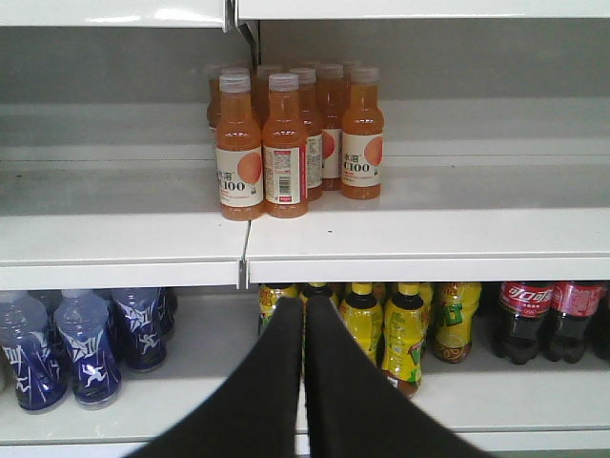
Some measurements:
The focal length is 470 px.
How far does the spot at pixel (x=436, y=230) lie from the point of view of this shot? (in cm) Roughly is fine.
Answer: 64 cm.
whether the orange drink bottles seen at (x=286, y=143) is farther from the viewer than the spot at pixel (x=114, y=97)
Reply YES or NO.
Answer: NO
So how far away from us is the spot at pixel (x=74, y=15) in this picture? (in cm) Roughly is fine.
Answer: 45 cm, roughly.
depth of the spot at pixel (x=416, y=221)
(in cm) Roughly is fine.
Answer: I'd estimate 67 cm.
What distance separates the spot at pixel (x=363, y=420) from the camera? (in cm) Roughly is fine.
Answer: 7 cm.
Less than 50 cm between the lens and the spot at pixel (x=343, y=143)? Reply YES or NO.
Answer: NO
